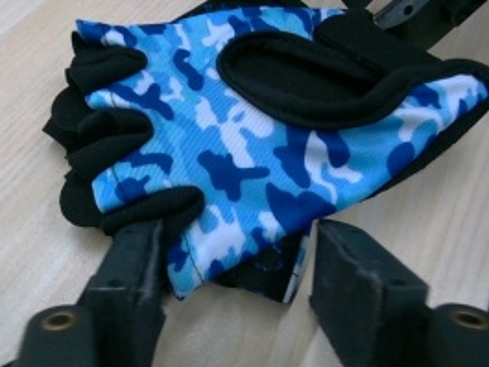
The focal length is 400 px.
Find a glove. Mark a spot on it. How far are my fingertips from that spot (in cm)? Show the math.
Where the fingertips would meet: at (240, 248), depth: about 11.4 cm
Glove: at (246, 115), depth: about 11.4 cm
Ahead = object depth - fingertip depth = 11.4 - 11.4 = 0.0 cm
Right of the fingertips: about 0.2 cm
Down from the fingertips: about -3.8 cm
Straight-line distance = sqrt(ahead^2 + right^2 + down^2) = sqrt(0.0^2 + 0.2^2 + (-3.8)^2) = 3.8 cm
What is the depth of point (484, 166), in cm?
14.0
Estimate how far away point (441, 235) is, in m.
0.126
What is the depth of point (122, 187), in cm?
9.4
